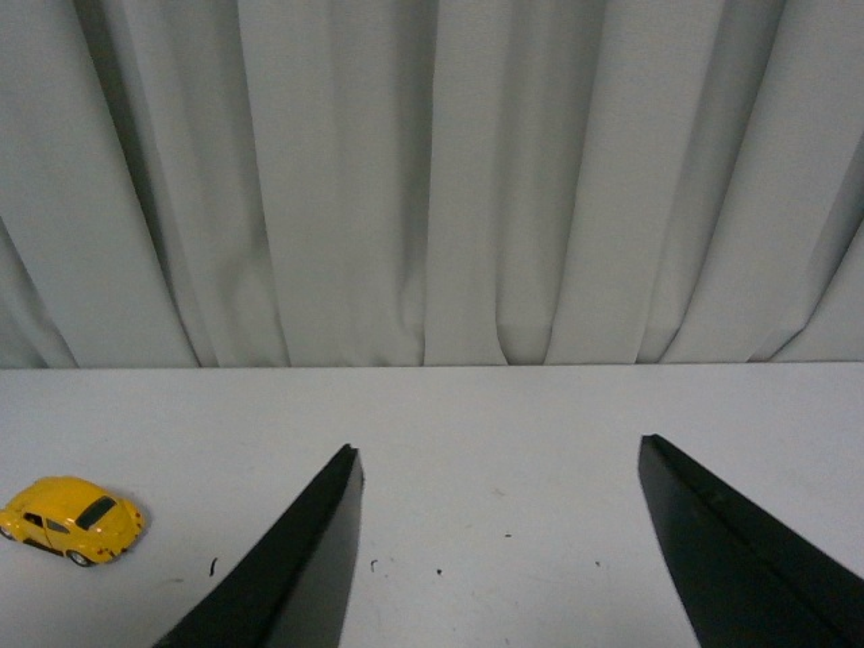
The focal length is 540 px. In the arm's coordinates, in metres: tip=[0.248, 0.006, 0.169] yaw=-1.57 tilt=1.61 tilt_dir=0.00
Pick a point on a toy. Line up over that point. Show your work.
Toy: pixel (70, 517)
Where the gripper would land: below the image
Offset right in the image ≈ -0.252 m
Offset up in the image ≈ 0.179 m
Image right, in the arm's axes = (cos(yaw), sin(yaw)) = (cos(-1.57), sin(-1.57)) = (0.001, -1.000)
Image up, in the arm's axes = (-sin(yaw), cos(yaw)) = (1.000, 0.001)
Move = offset right * image right + offset up * image up = -0.252 * (0.001, -1.000) + 0.179 * (1.000, 0.001) = (0.179, 0.252) m
Goal = tip + move = (0.248, 0.006) + (0.179, 0.252) = (0.427, 0.258) m
Distance to move = sqrt(0.179^2 + 0.252^2) = 0.309 m
Already lined up (within 0.02 m)? 0.309 >= 0.02, so no
